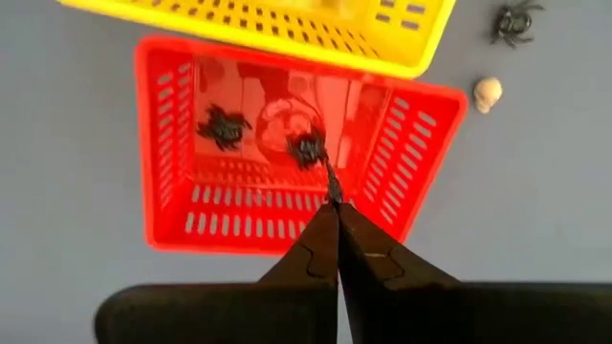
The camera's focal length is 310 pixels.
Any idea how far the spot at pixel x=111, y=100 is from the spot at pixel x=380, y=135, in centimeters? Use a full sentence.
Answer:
From the spot at pixel x=111, y=100 to the spot at pixel x=380, y=135 it is 17.2 cm.
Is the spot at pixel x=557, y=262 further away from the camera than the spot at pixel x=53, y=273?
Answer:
yes
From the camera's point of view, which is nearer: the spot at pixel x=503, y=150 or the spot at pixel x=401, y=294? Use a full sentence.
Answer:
Looking at the spot at pixel x=503, y=150 and the spot at pixel x=401, y=294, what sits nearer the lens is the spot at pixel x=401, y=294.
